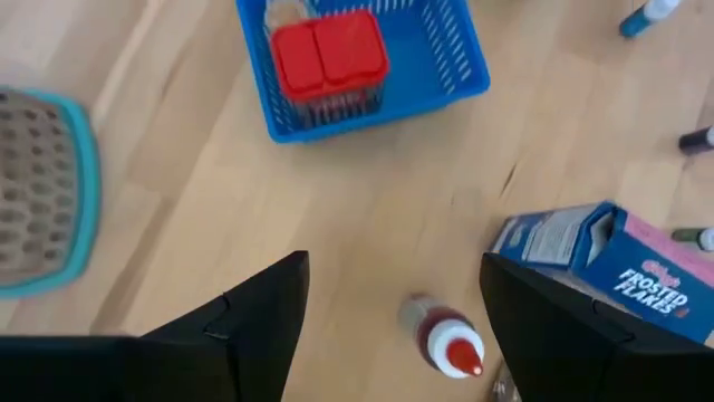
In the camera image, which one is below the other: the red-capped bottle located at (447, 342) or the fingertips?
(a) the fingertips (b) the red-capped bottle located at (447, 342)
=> (b) the red-capped bottle located at (447, 342)
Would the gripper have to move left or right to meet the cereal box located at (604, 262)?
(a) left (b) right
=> (b) right
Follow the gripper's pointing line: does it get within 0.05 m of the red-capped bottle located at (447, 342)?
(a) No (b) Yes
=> (a) No
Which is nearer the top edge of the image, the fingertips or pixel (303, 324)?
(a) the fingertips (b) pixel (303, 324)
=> (a) the fingertips
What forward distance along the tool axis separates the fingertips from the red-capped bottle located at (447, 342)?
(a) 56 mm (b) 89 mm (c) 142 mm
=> (a) 56 mm
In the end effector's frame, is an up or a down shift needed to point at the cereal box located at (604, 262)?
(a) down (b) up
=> (a) down
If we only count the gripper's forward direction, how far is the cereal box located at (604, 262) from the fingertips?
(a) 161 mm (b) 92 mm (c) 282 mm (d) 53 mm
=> (d) 53 mm
